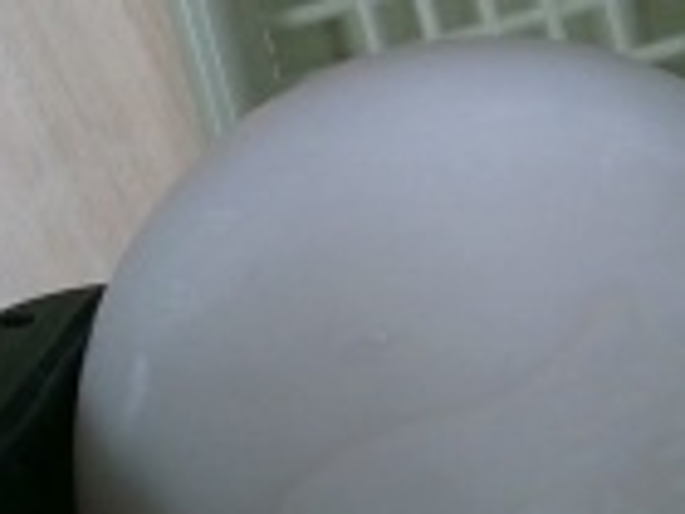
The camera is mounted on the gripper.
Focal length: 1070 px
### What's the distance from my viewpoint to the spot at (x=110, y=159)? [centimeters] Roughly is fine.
Around 18 cm

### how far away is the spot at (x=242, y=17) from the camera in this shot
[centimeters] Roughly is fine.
Around 14 cm

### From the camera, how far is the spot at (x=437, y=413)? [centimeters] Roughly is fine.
Around 7 cm

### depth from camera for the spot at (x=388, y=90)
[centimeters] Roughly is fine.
Around 8 cm

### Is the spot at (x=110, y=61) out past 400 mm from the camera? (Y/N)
N

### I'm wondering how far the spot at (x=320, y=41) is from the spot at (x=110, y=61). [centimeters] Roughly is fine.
Around 4 cm

